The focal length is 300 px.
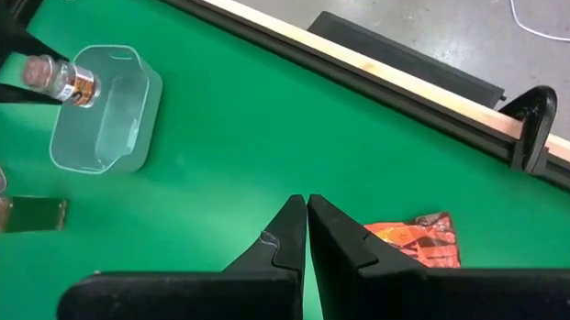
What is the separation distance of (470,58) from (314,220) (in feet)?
4.264

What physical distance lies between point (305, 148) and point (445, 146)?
0.469 ft

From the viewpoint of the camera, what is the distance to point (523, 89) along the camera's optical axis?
3.447 ft

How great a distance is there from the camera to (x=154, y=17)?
1.404 feet

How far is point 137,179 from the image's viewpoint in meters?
0.388

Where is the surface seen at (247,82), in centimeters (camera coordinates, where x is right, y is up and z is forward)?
(-4.7, 9.7, 36.9)

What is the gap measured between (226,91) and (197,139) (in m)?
0.071

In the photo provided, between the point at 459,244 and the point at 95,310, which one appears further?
the point at 459,244

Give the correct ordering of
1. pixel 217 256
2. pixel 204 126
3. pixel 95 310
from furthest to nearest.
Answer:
pixel 204 126 → pixel 217 256 → pixel 95 310

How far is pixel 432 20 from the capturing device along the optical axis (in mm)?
1180

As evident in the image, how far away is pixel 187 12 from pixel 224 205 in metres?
0.272

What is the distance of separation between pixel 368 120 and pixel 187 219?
23.9 centimetres

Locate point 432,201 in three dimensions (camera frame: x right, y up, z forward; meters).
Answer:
(0.145, -0.041, 0.293)

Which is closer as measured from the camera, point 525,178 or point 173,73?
point 525,178

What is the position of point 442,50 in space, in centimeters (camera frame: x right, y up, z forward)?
(61.0, 42.2, 115.0)

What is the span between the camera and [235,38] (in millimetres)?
385

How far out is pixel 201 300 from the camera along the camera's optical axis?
1.35 inches

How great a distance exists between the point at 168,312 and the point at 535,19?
4.888 ft

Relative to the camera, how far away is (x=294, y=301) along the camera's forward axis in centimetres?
3.6

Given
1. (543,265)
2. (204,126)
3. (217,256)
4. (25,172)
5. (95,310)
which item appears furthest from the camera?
(25,172)

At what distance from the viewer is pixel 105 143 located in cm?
40.4

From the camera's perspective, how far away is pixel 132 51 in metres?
0.350

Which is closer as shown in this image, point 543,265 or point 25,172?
point 543,265
